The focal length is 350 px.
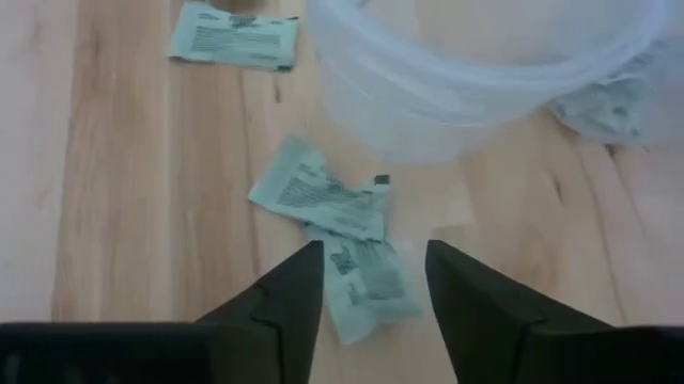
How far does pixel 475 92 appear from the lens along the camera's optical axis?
8.6 cm

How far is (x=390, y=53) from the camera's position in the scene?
8.3 cm

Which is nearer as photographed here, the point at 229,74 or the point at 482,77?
the point at 482,77

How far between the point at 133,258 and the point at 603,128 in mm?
222

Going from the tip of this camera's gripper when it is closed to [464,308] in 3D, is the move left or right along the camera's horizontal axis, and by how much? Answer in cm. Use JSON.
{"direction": "right", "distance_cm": 1.8}

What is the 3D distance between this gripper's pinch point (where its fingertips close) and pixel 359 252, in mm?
37

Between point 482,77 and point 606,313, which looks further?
point 606,313

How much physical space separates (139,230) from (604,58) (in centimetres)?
17.1

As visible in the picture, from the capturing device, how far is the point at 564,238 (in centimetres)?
16.0

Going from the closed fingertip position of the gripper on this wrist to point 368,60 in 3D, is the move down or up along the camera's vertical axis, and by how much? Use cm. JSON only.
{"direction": "up", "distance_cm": 5.4}

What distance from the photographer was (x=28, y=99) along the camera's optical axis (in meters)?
0.16

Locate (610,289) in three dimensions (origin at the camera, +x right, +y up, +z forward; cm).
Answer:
(12.1, -4.3, 15.5)

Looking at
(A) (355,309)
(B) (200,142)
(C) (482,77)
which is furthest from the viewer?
(B) (200,142)

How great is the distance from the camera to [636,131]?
0.534 ft

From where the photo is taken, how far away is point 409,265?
15.1cm

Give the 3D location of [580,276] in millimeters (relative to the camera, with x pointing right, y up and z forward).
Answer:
(107, -37, 155)

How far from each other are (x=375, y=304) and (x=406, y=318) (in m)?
0.01

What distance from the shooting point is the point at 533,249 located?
0.16 m

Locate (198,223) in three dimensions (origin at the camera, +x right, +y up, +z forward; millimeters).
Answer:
(-62, -13, 149)

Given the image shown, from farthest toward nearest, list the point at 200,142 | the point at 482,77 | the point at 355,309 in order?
the point at 200,142 → the point at 355,309 → the point at 482,77

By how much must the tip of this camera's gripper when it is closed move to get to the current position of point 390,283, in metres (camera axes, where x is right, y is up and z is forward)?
(0.009, -0.018, 0.034)

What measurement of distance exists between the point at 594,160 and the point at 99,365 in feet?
0.68

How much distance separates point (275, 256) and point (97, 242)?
0.07 metres

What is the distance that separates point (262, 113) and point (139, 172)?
6.1 cm

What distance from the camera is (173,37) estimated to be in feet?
0.57

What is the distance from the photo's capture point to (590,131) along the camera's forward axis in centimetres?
17.0
